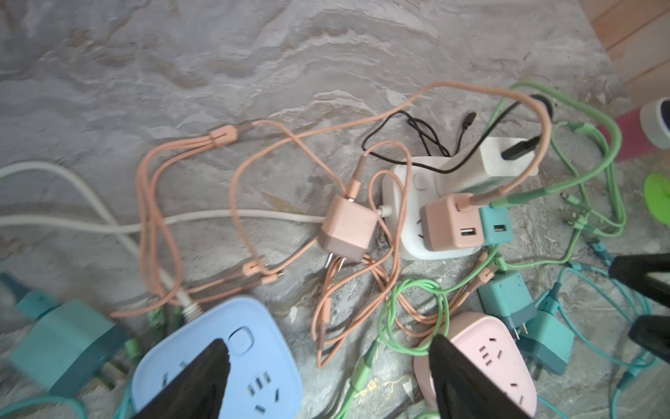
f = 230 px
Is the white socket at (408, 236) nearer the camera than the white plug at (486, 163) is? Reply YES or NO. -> NO
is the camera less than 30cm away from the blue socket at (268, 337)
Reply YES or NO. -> YES
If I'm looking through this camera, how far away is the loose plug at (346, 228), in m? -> 0.202
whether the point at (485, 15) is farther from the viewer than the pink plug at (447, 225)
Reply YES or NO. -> YES
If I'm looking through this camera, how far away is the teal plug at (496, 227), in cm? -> 19.4
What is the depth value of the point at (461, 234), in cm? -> 18.0
